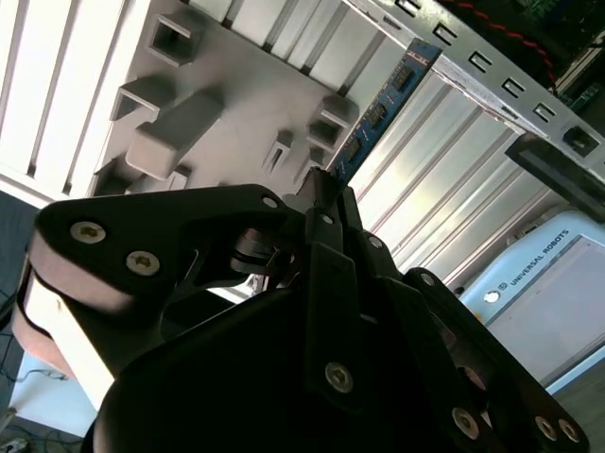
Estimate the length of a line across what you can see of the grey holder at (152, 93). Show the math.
True size ≈ 4.8 cm
Edge pixels: (117, 97), (173, 99)
Apparent size = sqrt((173 - 117)^2 + (99 - 97)^2) = 56 px
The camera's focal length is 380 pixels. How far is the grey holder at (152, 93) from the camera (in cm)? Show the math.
Distance = focal length * true size / apparent size = 380 * 4.8 / 56 = 32.6 cm
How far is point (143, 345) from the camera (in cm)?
7.2
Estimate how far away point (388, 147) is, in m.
0.38
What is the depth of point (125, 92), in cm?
31.7
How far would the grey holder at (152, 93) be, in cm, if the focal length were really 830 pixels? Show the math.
Distance = focal length * true size / apparent size = 830 * 4.8 / 56 = 71.1 cm
